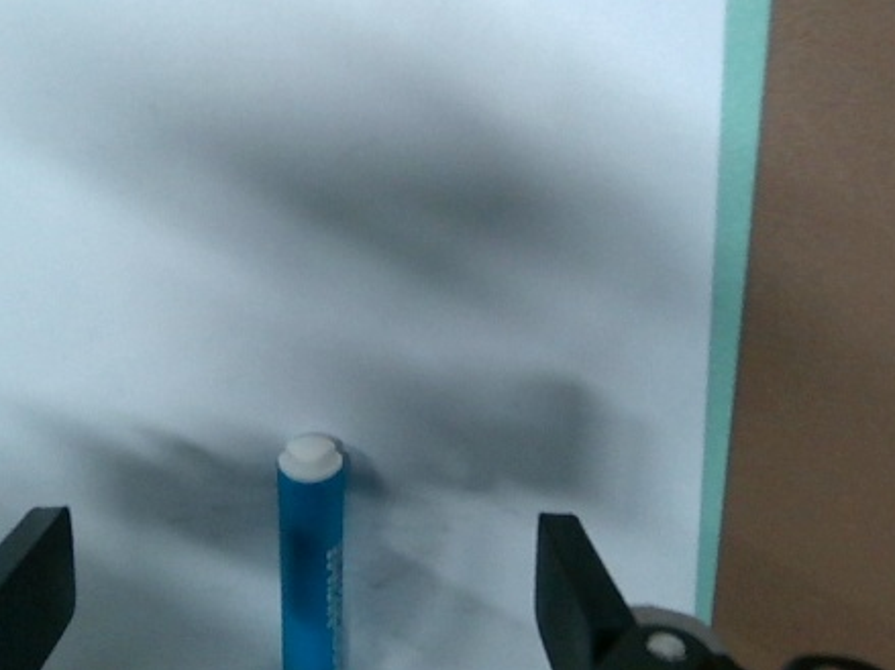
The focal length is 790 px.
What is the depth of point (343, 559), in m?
0.200
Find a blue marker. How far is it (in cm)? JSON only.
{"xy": [310, 465], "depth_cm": 18.7}
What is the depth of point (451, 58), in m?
0.171
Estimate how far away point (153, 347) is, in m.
0.192
